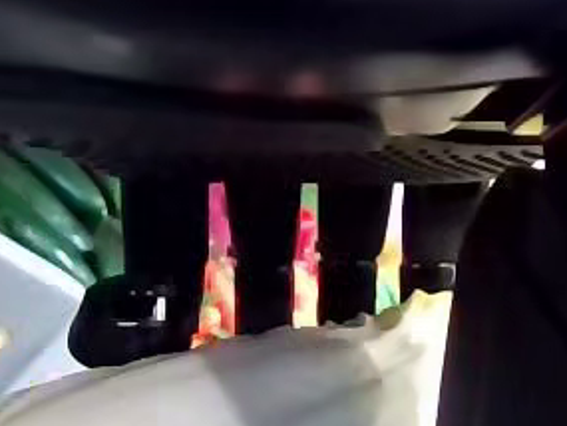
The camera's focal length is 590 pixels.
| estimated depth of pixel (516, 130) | 6.8 centimeters |
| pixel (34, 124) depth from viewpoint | 6.3 centimeters |
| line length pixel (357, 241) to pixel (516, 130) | 6.8 centimeters |
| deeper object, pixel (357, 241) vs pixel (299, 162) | pixel (357, 241) |
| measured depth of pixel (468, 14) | 4.7 centimeters |
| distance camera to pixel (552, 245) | 5.6 centimeters |
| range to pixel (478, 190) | 11.8 centimeters |
